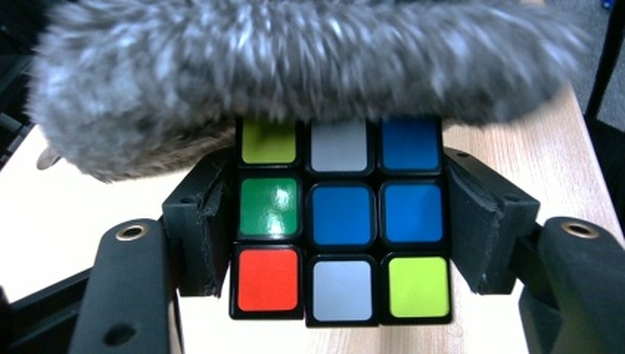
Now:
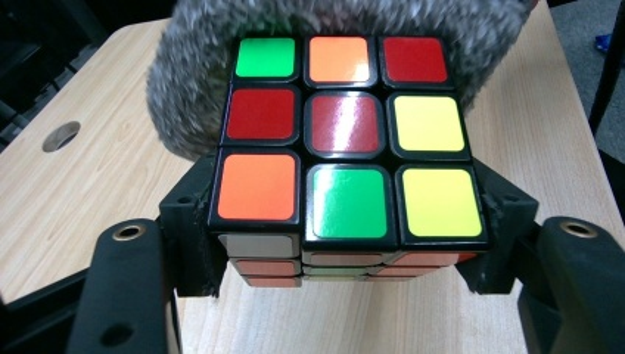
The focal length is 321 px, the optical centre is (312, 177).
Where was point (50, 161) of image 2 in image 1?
[44, 178]
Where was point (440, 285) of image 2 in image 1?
hidden
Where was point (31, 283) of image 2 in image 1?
hidden
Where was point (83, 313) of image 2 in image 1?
on the gripper
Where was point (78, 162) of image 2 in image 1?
[70, 178]
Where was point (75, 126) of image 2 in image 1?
hidden
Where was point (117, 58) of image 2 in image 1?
hidden
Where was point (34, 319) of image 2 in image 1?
on the gripper
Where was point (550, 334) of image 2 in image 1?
on the gripper
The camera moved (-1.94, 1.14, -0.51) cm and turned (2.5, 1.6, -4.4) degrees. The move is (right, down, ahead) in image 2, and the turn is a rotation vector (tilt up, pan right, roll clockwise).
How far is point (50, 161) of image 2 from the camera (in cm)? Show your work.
Match in image 1: (44, 178)
Lens distortion: small
With the camera's turn undone = (44, 178) rotated by (-2.5, -1.6, 4.4) degrees = (29, 171)
Disparity in x = 29 - 50 = -21 px
Pixels from centre = 29 - 312 = -283 px
Depth = (focal length × move right - pixels from centre × move ahead) / disparity = (321 × (-1.94) - (-283) × (-0.51)) / (-21) = (-622.74 - 144.33) / (-21) = -767.07 / (-21) = 36.5 cm
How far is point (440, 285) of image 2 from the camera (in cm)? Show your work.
Match in image 1: hidden, so can't triangulate
Depth by eye ≈ 17.9 cm
